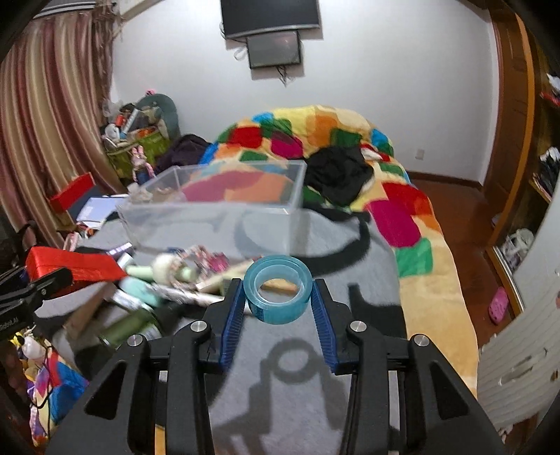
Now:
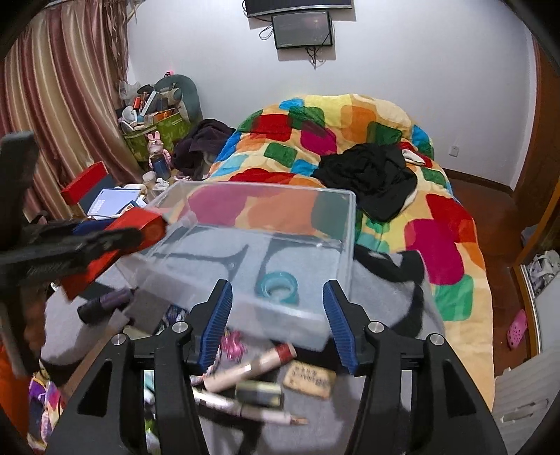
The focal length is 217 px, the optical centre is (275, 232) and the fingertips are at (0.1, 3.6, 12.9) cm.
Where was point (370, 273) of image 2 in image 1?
[323, 216]
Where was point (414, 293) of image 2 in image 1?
[360, 225]
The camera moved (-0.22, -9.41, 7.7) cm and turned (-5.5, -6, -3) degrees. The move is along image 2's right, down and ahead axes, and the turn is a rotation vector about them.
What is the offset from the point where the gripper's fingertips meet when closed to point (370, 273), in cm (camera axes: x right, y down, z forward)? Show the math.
Same point in image 1: (323, 216)
Lens distortion: small
Corrected for the turn = (323, 216) rotated by (5.5, 6, 3) degrees = (350, 197)
Disparity in y = 197 − 273 = -76 px
Pixels from centre = 197 − 232 = -35 px
Depth = (focal length × move down − pixels from centre × move ahead) ÷ disparity = (217 × (-9.41) − (-35) × 7.7) ÷ (-76) = (-2041.97 − (-269.5)) ÷ (-76) = -1772.47 ÷ (-76) = 23.3 cm
Right of the camera ≈ 11.1 cm
Down from the camera ≈ 4.8 cm
From the fingertips = (right, down, depth) − fingertips = (11.1, 4.8, 23.3) − (0.1, 3.6, 12.9) = (11.0, 1.2, 10.4) cm
Would the fingertips close on that exact spot? no
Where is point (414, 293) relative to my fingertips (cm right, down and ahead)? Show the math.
Same point in image 1: (360, 225)
Lens distortion: too large to triangulate
Depth ≈ 19.2 cm
Right of the camera ≈ 15.1 cm
Down from the camera ≈ 6.6 cm
From the fingertips = (right, down, depth) − fingertips = (15.1, 6.6, 19.2) − (0.1, 3.6, 12.9) = (15.0, 3.0, 6.3) cm
Would the fingertips close on that exact spot? no
